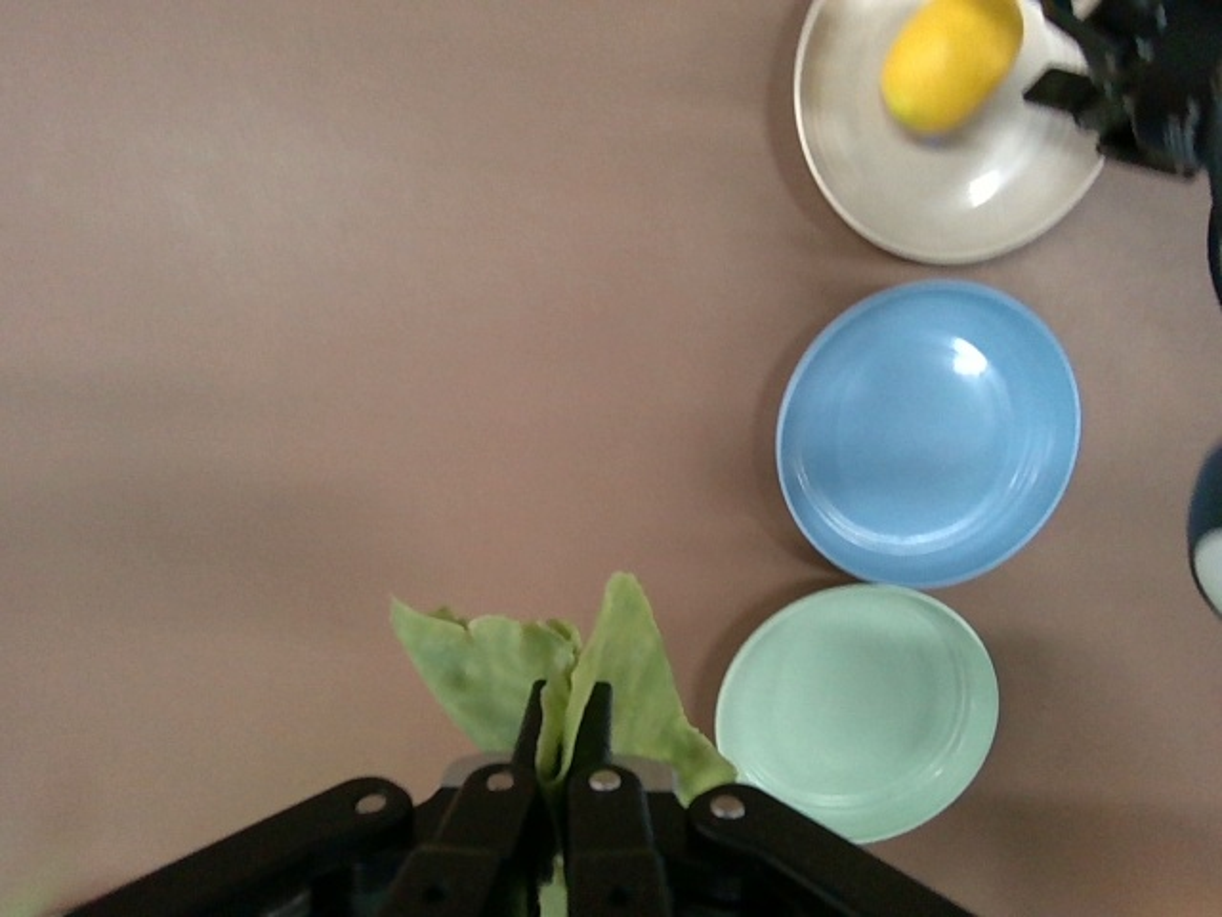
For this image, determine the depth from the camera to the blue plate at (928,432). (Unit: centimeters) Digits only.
48.6
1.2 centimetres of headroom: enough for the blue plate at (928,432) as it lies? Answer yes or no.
No
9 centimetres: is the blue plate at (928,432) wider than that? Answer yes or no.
Yes
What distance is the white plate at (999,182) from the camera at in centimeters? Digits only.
45.1
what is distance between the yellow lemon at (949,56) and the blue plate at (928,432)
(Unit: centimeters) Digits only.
22.0
